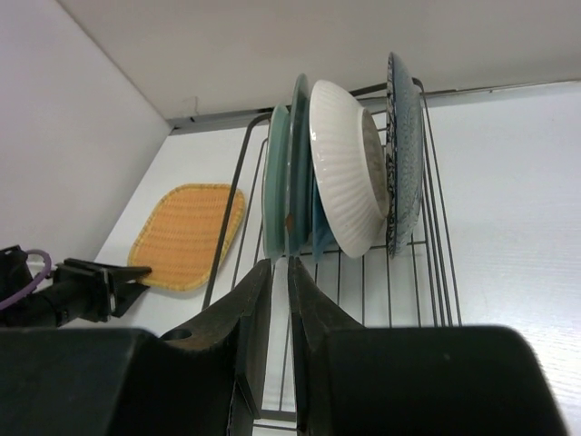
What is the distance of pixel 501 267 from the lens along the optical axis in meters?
0.39

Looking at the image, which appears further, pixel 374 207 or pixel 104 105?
pixel 104 105

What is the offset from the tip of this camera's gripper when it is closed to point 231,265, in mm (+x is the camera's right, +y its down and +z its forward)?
(-85, 48, 390)

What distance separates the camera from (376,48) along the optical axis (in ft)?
1.84

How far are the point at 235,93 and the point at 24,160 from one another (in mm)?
392

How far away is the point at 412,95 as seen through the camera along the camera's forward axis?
1.005ft

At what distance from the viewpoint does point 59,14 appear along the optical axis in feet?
2.12

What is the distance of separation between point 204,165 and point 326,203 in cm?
44.4

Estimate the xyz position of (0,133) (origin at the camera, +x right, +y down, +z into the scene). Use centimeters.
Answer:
(-47.1, -14.0, 57.3)

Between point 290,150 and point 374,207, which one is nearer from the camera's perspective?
point 290,150

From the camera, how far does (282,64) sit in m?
0.63

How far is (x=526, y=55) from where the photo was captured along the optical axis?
0.51 meters

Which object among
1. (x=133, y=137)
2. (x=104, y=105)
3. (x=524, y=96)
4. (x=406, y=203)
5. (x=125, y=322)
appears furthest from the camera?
(x=133, y=137)

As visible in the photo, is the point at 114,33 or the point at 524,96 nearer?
the point at 524,96

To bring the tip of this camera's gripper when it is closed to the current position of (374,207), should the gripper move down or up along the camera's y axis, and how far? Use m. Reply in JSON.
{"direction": "up", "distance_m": 0.032}

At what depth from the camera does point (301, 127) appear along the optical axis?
33.8 cm

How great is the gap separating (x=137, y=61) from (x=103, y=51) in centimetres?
7.3

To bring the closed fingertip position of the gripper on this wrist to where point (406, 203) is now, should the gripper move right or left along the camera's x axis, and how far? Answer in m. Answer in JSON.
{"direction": "right", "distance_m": 0.102}

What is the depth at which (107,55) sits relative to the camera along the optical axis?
72.8cm

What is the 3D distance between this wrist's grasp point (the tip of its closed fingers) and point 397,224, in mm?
194

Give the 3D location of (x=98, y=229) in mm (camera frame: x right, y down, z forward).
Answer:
(-394, 18, 725)

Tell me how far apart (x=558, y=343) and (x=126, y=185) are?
845 mm

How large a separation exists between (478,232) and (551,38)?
29.4cm

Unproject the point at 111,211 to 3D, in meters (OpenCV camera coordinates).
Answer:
(-0.379, -0.020, 0.748)

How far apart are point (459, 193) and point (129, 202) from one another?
24.45 inches

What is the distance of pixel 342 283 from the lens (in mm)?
453

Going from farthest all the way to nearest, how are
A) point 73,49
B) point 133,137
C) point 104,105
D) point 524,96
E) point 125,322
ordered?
point 133,137 > point 104,105 > point 73,49 > point 125,322 > point 524,96
